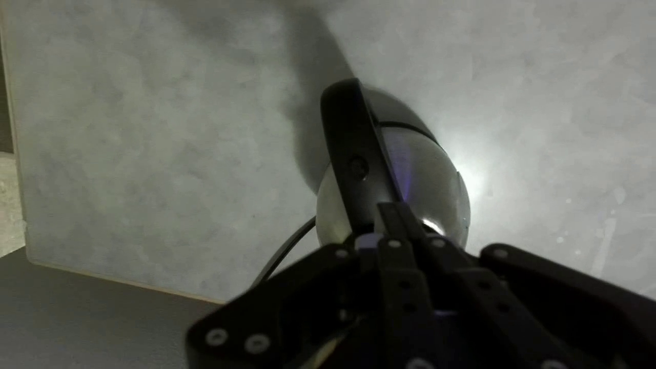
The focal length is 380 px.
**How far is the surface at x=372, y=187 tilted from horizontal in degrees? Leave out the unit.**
17

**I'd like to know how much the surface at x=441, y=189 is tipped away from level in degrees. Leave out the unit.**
68

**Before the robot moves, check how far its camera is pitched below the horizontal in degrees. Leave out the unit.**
71

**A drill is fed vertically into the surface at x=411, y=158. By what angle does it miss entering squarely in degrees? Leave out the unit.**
73

